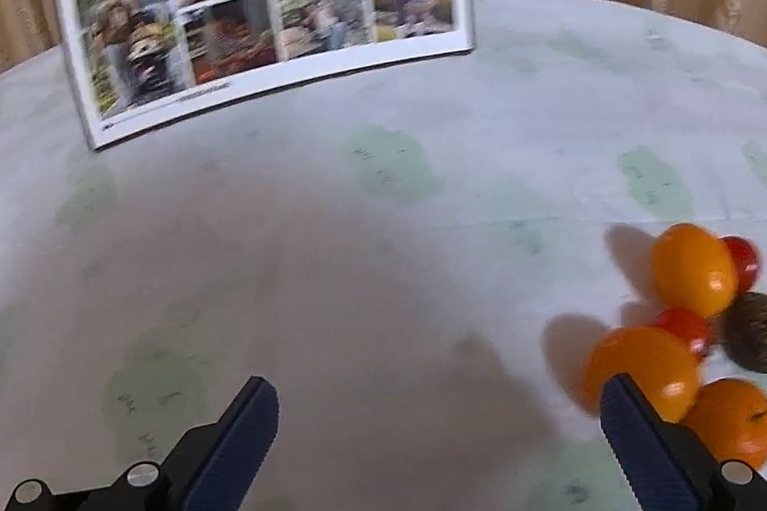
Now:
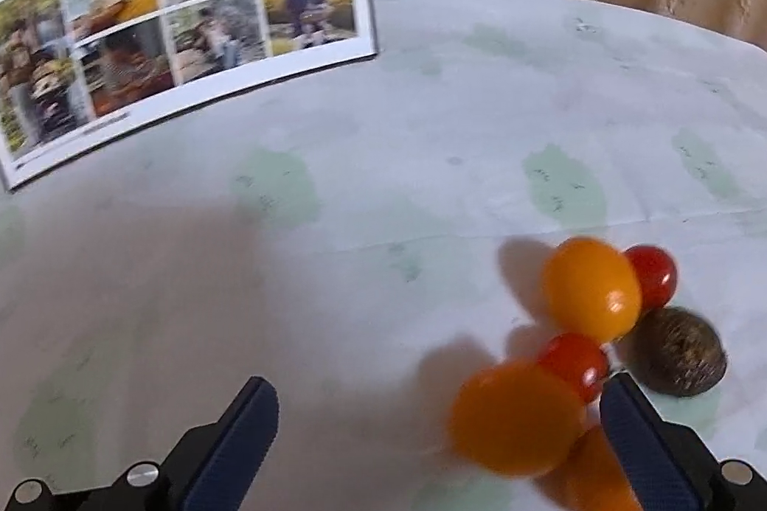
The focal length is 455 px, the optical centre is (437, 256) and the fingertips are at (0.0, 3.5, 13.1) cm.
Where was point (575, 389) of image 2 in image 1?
[689, 354]
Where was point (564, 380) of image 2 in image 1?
[680, 344]
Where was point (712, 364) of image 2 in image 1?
out of view
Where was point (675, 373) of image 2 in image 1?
[762, 348]
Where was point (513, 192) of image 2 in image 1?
[613, 185]
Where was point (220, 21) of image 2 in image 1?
[328, 3]
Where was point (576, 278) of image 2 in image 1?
[683, 258]
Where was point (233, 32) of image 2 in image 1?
[340, 15]
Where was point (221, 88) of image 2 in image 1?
[325, 67]
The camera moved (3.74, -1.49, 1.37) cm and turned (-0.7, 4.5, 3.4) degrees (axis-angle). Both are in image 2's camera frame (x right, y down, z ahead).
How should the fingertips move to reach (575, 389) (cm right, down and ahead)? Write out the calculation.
Match in image 1: (689, 354)
Lens distortion: too large to triangulate
Depth by eye ≈ 14.4 cm
Right of the camera ≈ 4.7 cm
Down from the camera ≈ 4.5 cm
Offset = (right, down, depth) - fingertips = (4.7, 4.5, 14.4) - (0.0, 3.5, 13.1) = (4.7, 1.0, 1.3) cm
Is that point where the fingertips would close? maybe
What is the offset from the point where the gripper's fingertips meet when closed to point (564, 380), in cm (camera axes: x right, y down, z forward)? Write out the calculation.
Match in image 1: (680, 344)
Lens distortion: too large to triangulate
Depth by eye ≈ 14.5 cm
Right of the camera ≈ 4.3 cm
Down from the camera ≈ 4.2 cm
Offset = (right, down, depth) - fingertips = (4.3, 4.2, 14.5) - (0.0, 3.5, 13.1) = (4.3, 0.7, 1.4) cm
Is that point where the fingertips would close? maybe
